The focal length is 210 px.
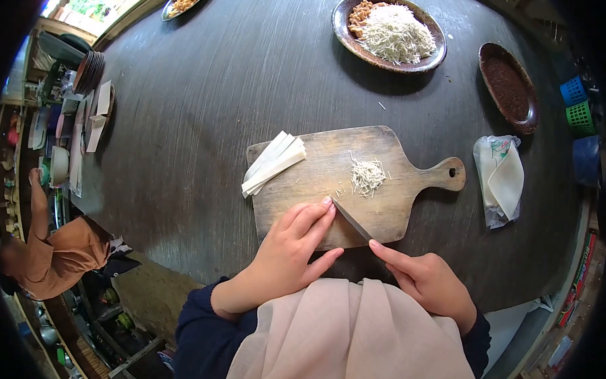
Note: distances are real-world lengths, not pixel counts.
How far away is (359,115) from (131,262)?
112.0 centimetres

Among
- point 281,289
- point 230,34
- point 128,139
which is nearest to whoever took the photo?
point 281,289

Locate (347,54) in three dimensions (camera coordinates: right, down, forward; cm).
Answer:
(7.1, -21.3, 26.8)

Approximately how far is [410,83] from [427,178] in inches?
5.80

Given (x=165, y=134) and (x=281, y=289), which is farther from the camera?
(x=165, y=134)

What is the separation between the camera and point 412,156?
0.861 ft

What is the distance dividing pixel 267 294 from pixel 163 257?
11.20 inches

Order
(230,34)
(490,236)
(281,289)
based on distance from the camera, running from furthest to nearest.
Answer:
(230,34), (490,236), (281,289)

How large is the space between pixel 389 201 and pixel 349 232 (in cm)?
6.9

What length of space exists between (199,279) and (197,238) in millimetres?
86

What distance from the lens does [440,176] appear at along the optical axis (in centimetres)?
24.3

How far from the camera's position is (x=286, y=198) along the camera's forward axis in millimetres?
280

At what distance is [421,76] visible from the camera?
0.248 metres

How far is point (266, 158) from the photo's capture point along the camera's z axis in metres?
0.279

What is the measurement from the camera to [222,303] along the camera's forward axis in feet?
0.823

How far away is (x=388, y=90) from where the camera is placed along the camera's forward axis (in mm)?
261

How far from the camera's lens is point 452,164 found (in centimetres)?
23.8

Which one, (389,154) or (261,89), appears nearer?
(389,154)

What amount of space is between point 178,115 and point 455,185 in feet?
1.594

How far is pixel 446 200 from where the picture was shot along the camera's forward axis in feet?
0.844

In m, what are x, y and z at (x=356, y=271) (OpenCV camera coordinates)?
(0.081, 0.122, 0.280)

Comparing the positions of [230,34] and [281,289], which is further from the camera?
[230,34]

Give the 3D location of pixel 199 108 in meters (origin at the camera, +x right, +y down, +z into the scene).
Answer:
(-0.184, -0.146, 0.312)
